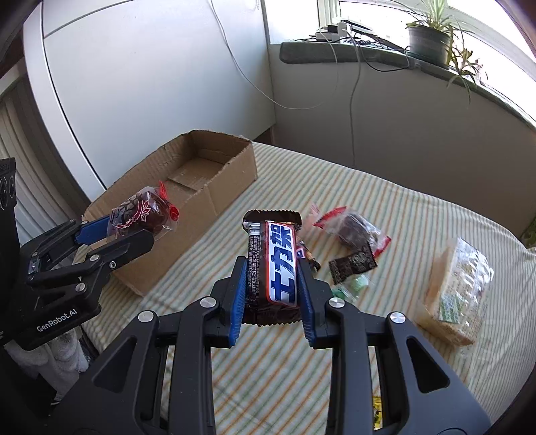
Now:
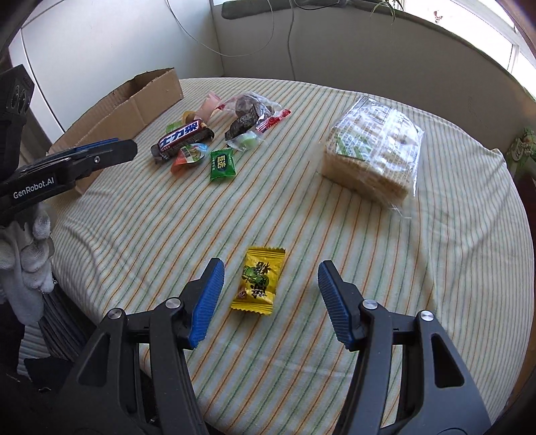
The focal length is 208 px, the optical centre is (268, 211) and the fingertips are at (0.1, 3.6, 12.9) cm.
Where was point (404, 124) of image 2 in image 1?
[484, 273]
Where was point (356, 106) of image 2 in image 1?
[457, 258]
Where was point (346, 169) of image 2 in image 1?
[441, 330]
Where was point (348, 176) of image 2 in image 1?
[439, 333]
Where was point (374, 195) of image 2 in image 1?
[451, 344]
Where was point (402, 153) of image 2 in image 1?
[479, 309]
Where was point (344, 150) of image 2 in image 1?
[444, 315]
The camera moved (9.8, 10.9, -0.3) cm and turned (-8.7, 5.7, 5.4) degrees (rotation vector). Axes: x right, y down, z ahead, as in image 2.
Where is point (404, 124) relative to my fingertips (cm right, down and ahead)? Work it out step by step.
Match in image 1: (484, 273)
Lens distortion: too large to triangulate
Estimated depth: about 15.4 cm
Right of the camera: about 13.0 cm
Down from the camera: about -8.3 cm
From the fingertips = (right, down, depth) - fingertips = (13.0, -8.3, 15.4) - (0.1, 3.6, 12.9) = (12.9, -11.9, 2.5) cm
Is that point where the fingertips would close? no
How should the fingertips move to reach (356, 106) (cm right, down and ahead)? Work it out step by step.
Match in image 1: (457, 258)
Lens distortion: too large to triangulate
Estimated depth: about 16.9 cm
Right of the camera: about 8.5 cm
Down from the camera: about -10.1 cm
From the fingertips = (right, down, depth) - fingertips = (8.5, -10.1, 16.9) - (0.1, 3.6, 12.9) = (8.4, -13.7, 4.0) cm
Is that point where the fingertips would close? no
